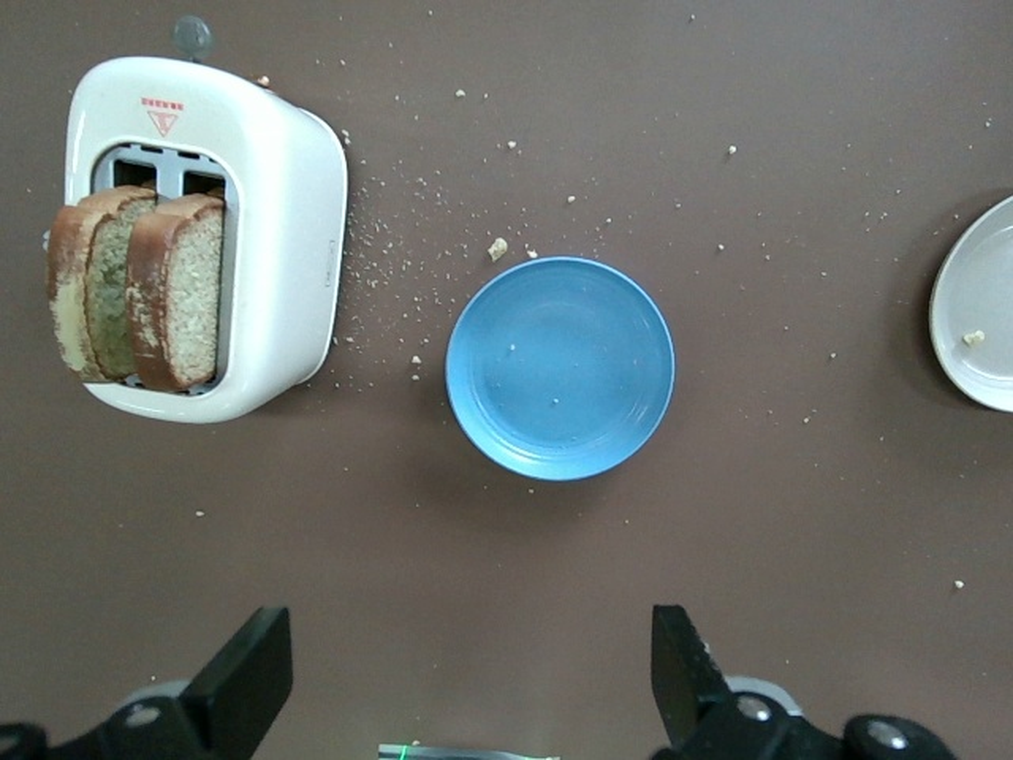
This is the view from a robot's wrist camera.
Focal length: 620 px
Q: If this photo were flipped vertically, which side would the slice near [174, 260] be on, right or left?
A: left
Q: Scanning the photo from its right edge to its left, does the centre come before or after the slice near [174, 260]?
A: before
